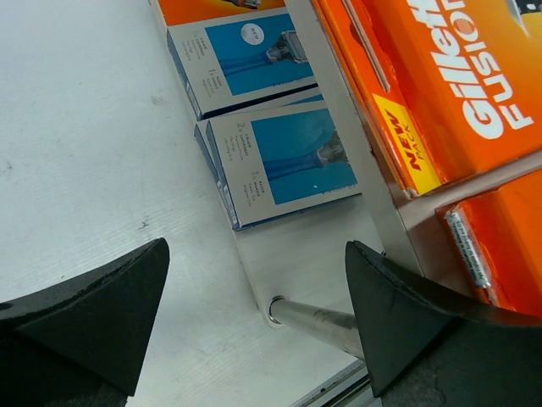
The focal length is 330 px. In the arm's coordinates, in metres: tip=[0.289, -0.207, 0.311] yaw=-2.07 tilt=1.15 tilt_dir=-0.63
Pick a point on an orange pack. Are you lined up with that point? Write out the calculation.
Orange pack: at (494, 226)
Where the gripper would land if lowered straight down: (205, 273)
Gap right in the image ≈ 0.052 m
Gap up in the image ≈ -0.001 m
Image right, in the arm's axes = (cos(yaw), sin(yaw)) = (cos(-2.07), sin(-2.07)) = (-0.479, -0.878)
Image up, in the arm's axes = (-sin(yaw), cos(yaw)) = (0.878, -0.479)
Move = gap right * image right + gap up * image up = 0.052 * (-0.479, -0.878) + (-0.001) * (0.878, -0.479) = (-0.026, -0.045) m
Target = tip + move = (0.289, -0.207) + (-0.026, -0.045) = (0.263, -0.252) m
Distance to move = sqrt((-0.026)^2 + (-0.045)^2) = 0.052 m
Lined up (within 0.02 m)? 0.052 >= 0.02, so no
